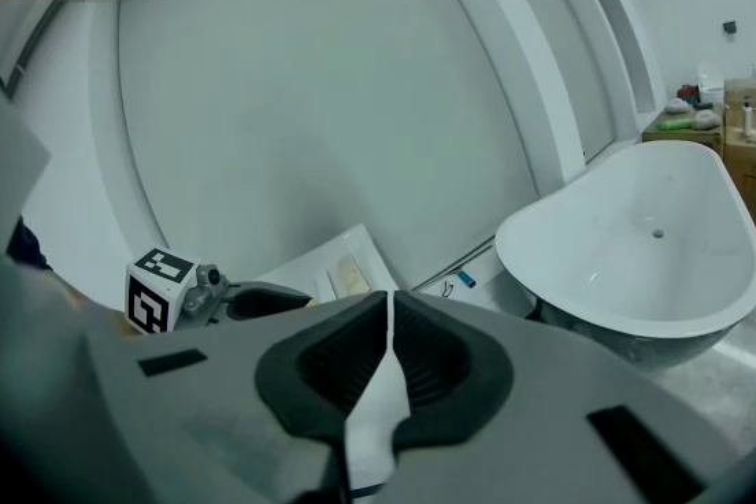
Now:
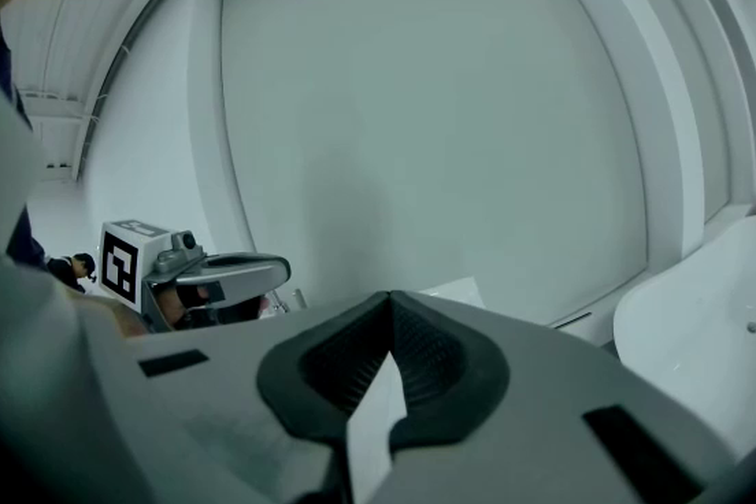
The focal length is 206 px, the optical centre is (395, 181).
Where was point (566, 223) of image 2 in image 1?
[446, 170]
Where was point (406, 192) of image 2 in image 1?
[297, 163]
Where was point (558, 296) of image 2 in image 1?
[457, 234]
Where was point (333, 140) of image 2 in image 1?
[227, 127]
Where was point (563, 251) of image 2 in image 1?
[449, 193]
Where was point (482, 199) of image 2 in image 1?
[366, 158]
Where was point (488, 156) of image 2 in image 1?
[365, 122]
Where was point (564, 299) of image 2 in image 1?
[464, 236]
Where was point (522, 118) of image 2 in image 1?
[392, 87]
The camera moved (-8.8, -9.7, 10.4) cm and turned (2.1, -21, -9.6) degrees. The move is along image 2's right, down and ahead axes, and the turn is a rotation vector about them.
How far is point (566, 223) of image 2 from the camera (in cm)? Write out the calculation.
Match in image 1: (446, 170)
Lens distortion: too large to triangulate
Depth by eye ≈ 54.0 cm
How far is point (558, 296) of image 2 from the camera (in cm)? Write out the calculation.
Match in image 1: (457, 234)
Lens distortion: too large to triangulate
Depth by eye ≈ 54.9 cm
